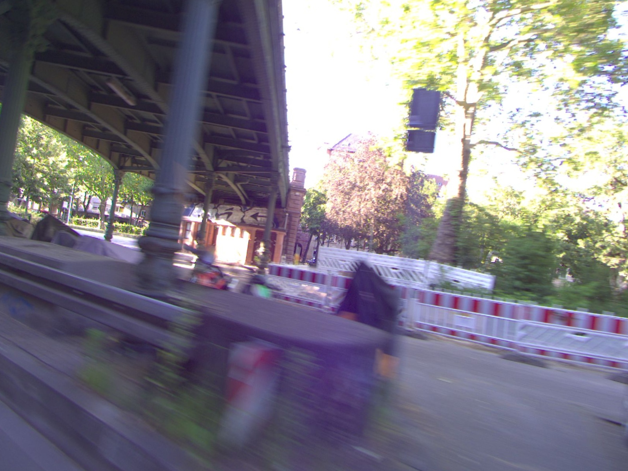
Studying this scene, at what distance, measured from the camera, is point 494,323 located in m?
10.8

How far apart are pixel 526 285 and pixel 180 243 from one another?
36.6 feet

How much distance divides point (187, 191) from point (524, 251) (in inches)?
427

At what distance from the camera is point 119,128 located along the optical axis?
16737 millimetres

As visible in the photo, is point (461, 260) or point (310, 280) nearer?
point (310, 280)

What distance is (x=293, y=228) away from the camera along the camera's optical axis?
30193 mm

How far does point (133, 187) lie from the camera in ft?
192

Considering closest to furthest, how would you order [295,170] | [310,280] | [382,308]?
[382,308] < [310,280] < [295,170]

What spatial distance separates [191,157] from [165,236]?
81cm

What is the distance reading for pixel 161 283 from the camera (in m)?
3.60

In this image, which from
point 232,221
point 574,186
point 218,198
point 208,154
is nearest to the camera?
point 208,154

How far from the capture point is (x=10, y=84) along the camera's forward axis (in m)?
6.08

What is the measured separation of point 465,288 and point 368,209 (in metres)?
22.2

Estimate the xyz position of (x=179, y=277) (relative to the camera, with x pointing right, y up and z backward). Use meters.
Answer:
(-1.29, -0.38, -3.74)

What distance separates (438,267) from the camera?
40.2 ft

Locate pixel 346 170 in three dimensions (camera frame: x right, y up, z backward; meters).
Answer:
(3.50, 6.62, -41.25)

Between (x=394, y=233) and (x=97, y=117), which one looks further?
(x=394, y=233)

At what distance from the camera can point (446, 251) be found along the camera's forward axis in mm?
14335

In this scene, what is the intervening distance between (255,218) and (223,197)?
6.44m

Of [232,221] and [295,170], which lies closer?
[295,170]

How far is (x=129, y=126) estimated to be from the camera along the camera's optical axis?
17165mm

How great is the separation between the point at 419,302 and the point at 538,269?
5254mm

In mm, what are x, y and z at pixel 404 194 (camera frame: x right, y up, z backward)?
(7849, 3446, -33589)
